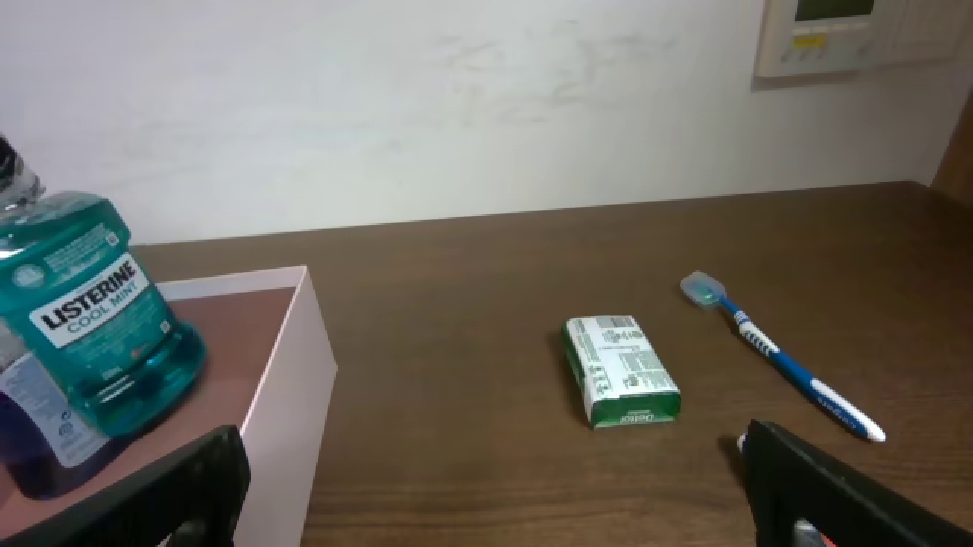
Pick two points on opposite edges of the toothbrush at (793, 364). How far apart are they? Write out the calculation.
Actual size ≈ 18.7 cm
Edges: (688, 276), (884, 441)
Size in pixels = √((884 - 688)² + (441 - 276)²) = 256 px
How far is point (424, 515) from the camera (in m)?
0.269
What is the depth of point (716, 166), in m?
0.616
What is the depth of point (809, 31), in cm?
53.7
